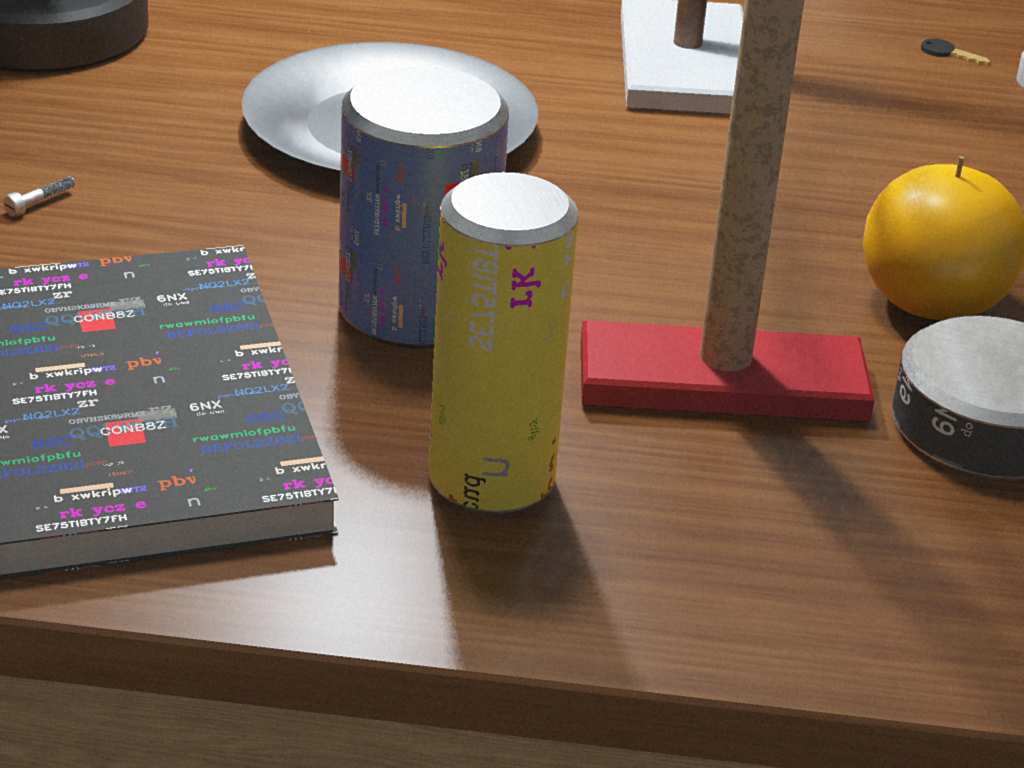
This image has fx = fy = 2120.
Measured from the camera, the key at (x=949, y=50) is 1268 mm away.
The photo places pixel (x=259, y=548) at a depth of 840 mm.
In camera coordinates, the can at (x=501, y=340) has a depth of 816 mm.
